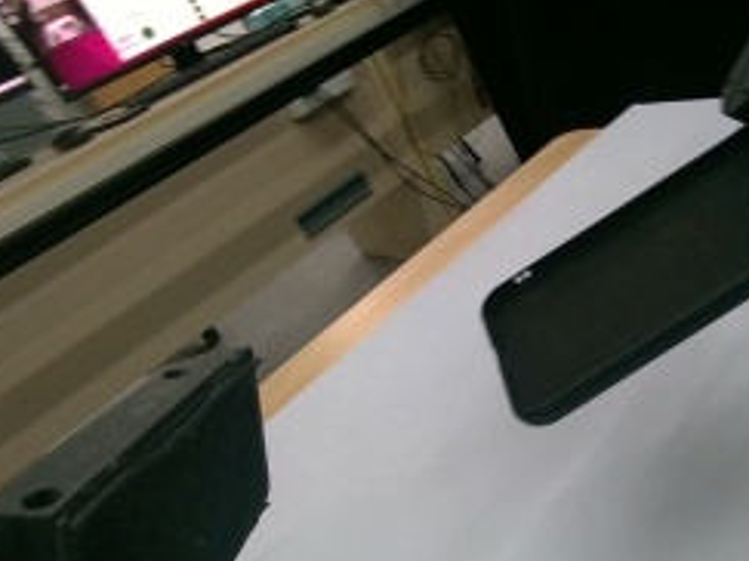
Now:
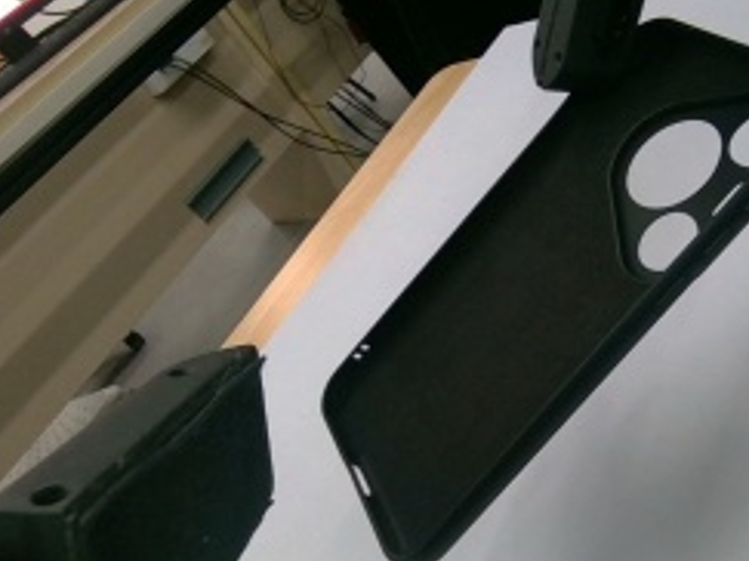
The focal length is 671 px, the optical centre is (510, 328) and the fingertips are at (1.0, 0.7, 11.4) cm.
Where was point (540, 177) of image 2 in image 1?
[702, 180]
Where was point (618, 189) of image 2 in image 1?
out of view
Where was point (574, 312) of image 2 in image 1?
[708, 270]
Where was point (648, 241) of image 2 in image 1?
out of view
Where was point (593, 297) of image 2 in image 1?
[726, 262]
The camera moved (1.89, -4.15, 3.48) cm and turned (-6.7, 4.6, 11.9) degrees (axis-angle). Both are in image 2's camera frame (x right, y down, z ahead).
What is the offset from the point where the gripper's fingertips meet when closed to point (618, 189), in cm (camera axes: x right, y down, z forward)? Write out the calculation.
Match in image 1: out of view, so can't triangulate
Depth by eye ≈ 19.6 cm
Right of the camera = (x - centre x) · depth / focal length = (618 - 510) · 19.6 / 671 = 3.2 cm
Down from the camera = (y - centre y) · depth / focal length = (189 - 328) · 19.6 / 671 = -4.1 cm
Offset = (right, down, depth) - fingertips = (3.2, -4.1, 19.6) - (1.0, 0.7, 11.4) = (2.2, -4.8, 8.2) cm
Is that point where the fingertips would close? no
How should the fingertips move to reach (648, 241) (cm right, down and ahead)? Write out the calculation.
Match in image 1: out of view, so can't triangulate
Depth by eye ≈ 18.6 cm
Right of the camera = (x - centre x) · depth / focal length = (648 - 510) · 18.6 / 671 = 3.8 cm
Down from the camera = (y - centre y) · depth / focal length = (241 - 328) · 18.6 / 671 = -2.4 cm
Offset = (right, down, depth) - fingertips = (3.8, -2.4, 18.6) - (1.0, 0.7, 11.4) = (2.8, -3.1, 7.2) cm
Is that point where the fingertips would close? no
